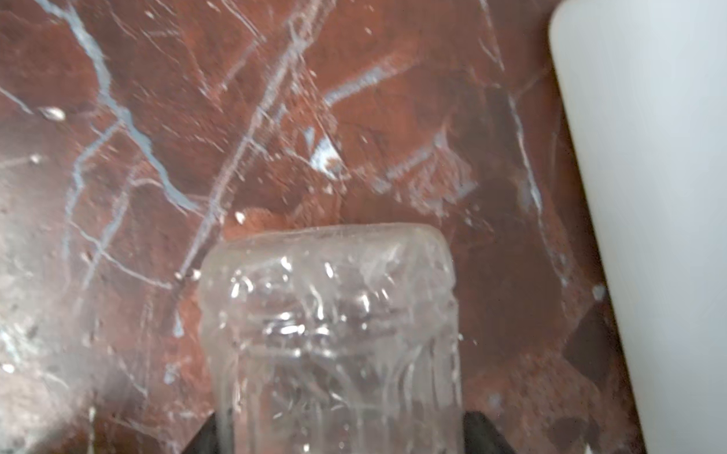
(1) Q: distance between the spot at [181, 20] and the spot at [598, 193], in centimetres?
Solution: 15.1 cm
(2) From this vantage point, how far off is the spot at [363, 139], in centimetres?
Solution: 13.1 cm
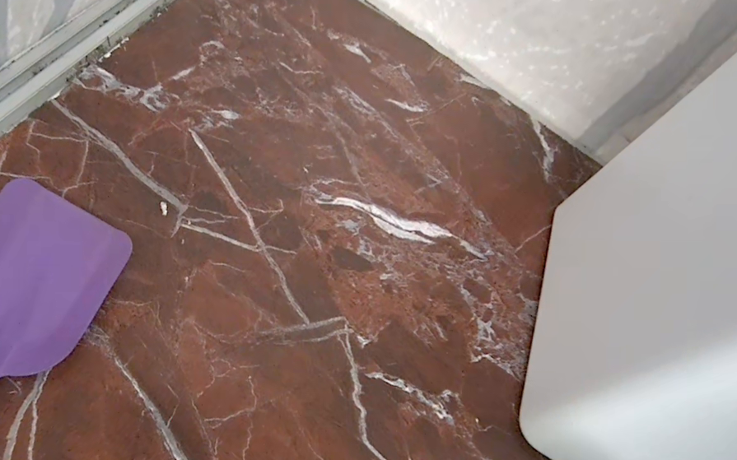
(3) Q: distance between the spot at [295, 6] and the purple spatula at [21, 290], in centimetres?
Solution: 32.4 cm
(4) From this vantage point, how far off is the purple spatula at [21, 290], in centimetres?
Solution: 23.2 cm
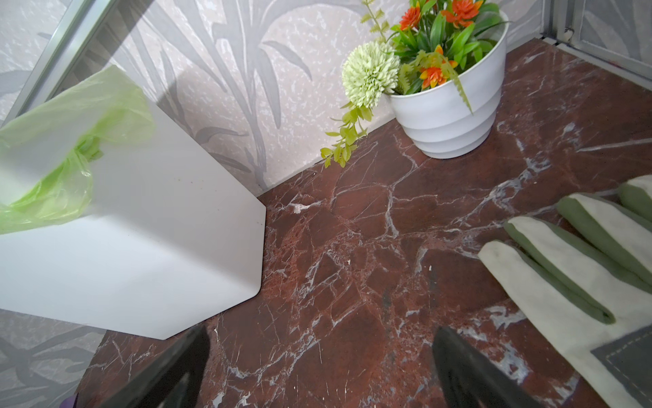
(5) Q: distance between the spot at [556, 361] and the green-and-white glove at [564, 275], in centimetres?
Solution: 6.0 cm
(6) From this vantage point, how far off is the green-and-white glove at [564, 275], in centimetres?
Solution: 18.1 cm
